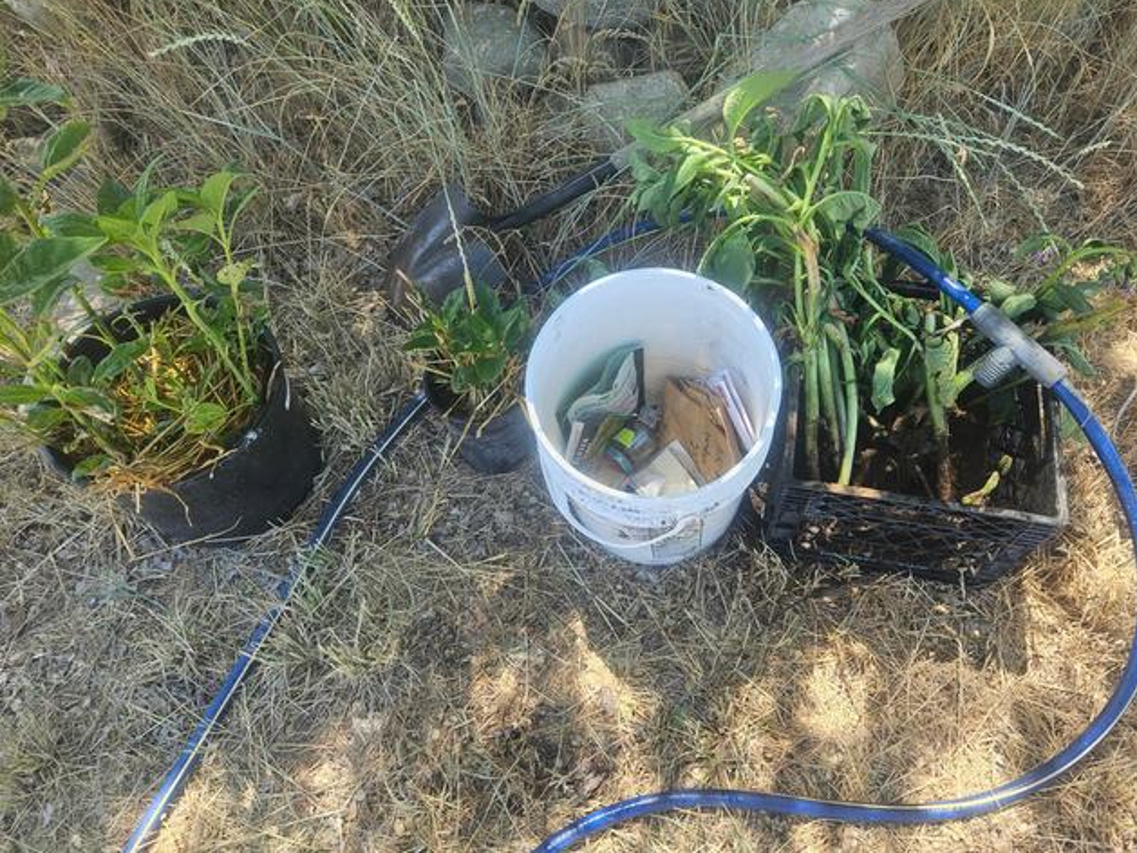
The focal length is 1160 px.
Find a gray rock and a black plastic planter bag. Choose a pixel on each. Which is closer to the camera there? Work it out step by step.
Gray rock: pixel (852, 67), depth ≈ 156.7 cm
Black plastic planter bag: pixel (241, 470), depth ≈ 139.0 cm
Compare the depths: 139.0 < 156.7
Answer: black plastic planter bag
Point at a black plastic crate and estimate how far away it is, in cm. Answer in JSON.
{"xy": [915, 515], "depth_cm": 129.8}
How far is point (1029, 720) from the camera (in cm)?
138.5
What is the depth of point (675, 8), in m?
1.637
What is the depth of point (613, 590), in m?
1.463
